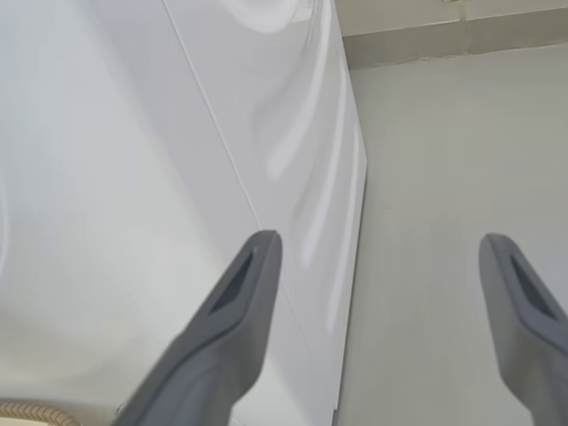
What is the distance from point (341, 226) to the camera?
50.6 cm

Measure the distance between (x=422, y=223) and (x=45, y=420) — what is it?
1.297 feet

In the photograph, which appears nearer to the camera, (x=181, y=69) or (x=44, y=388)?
(x=181, y=69)

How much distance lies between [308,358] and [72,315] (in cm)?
15.8

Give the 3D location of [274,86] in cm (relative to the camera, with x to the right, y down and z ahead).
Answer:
(-0.6, -8.8, 34.3)

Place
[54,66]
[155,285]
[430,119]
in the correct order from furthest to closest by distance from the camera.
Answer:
[430,119]
[155,285]
[54,66]

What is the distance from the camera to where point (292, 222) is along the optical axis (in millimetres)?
362

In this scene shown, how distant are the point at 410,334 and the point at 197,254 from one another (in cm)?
28.8

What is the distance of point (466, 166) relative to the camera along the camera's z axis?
0.616 m

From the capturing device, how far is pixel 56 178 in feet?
0.778

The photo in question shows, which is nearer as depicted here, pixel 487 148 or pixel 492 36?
pixel 487 148

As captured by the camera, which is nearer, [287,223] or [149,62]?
[149,62]

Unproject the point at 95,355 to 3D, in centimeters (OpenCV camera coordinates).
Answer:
(-11.6, 8.8, 34.4)

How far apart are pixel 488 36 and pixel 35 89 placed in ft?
2.538

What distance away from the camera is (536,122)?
63.9 cm

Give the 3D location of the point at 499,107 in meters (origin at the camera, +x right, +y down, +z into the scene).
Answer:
(0.318, -0.155, 0.686)

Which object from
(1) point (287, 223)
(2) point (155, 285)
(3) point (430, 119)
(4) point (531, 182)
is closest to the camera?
(2) point (155, 285)

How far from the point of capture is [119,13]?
0.632 feet

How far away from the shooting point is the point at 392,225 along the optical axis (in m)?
0.580

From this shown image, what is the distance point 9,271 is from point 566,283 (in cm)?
45.2

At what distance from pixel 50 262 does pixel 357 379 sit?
28.7 centimetres

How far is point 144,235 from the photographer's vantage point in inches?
9.94

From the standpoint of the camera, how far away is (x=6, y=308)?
1.061 feet
